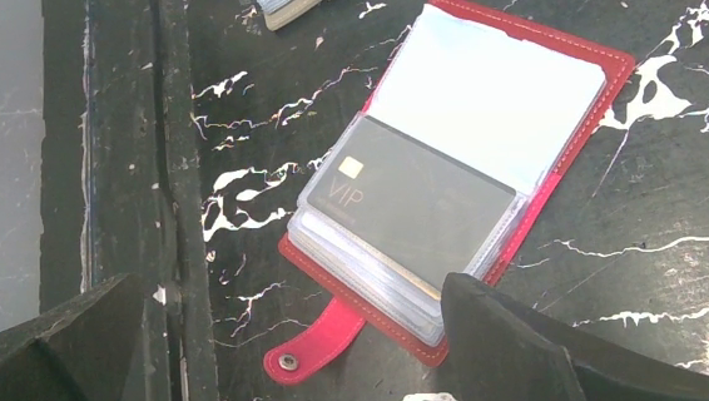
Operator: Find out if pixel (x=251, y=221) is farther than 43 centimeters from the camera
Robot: no
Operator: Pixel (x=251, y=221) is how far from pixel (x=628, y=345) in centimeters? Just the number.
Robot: 19.5
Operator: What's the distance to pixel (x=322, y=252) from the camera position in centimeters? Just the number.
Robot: 26.9
